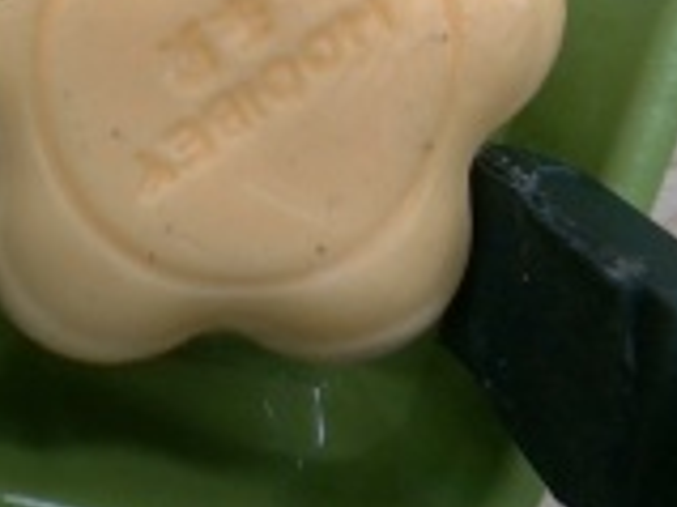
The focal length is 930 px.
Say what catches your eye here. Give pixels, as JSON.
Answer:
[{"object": "orange flower-shaped soap", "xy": [227, 36]}]

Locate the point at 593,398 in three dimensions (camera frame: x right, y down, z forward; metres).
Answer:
(0.020, 0.011, 0.081)

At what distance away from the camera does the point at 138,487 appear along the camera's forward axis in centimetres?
11.2

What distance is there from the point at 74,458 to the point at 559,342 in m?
0.061

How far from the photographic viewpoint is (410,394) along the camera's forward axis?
12.5 cm

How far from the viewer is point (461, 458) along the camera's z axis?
108mm

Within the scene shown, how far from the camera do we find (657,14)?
107mm

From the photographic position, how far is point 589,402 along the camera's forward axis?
0.267ft

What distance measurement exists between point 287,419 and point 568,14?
62 millimetres

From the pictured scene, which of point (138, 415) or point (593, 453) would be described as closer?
point (593, 453)

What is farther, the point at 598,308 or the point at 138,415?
the point at 138,415

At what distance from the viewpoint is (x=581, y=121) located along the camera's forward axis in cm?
9.9

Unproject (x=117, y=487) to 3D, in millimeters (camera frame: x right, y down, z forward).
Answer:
(-27, 28, 110)

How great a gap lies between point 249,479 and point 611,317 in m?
0.058

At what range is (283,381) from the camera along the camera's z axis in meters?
0.126

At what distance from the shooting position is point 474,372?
9.8 cm
